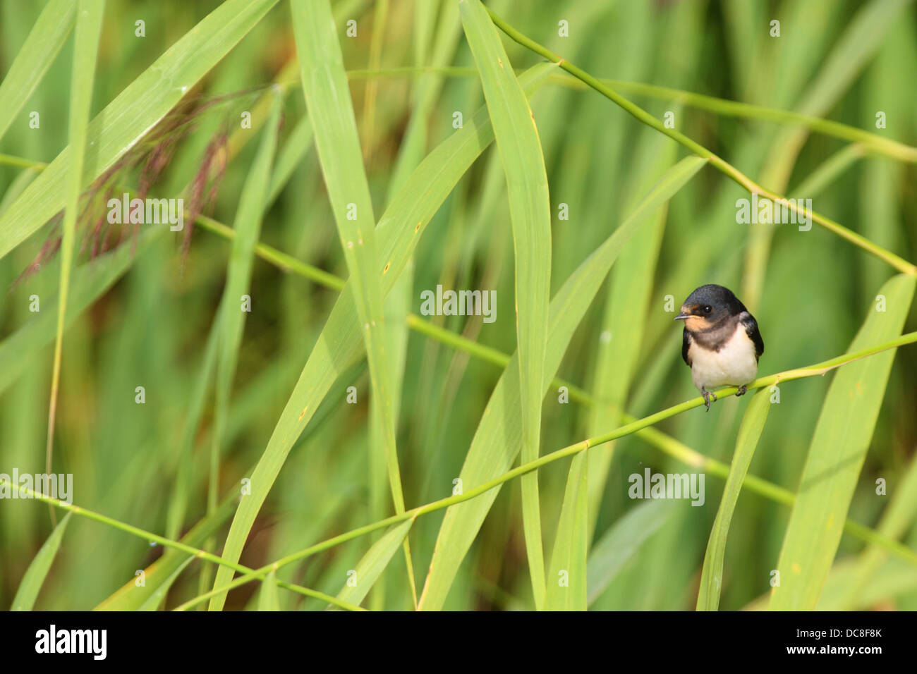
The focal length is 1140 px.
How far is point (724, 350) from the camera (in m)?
0.76
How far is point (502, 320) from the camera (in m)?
0.93
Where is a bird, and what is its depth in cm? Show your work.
Pixel: (719, 340)
Edges: (708, 284), (736, 394)
Size in the image = sqrt((736 - 708)^2 + (394 - 284)^2) = 114 px
Real size ≈ 7.7 cm
Distance from the camera = focal length * real size / size in the image = 1140 * 7.7 / 114 = 77.0 cm
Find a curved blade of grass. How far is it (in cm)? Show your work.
Pixel: (343, 310)
Edges: (222, 555), (541, 64)
Size in the image = sqrt((541 - 222)^2 + (555 - 64)^2) = 586 px
Real size ≈ 31.2 cm
Distance from the camera = focal length * real size / size in the image = 1140 * 31.2 / 586 = 60.7 cm
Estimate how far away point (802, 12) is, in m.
0.92
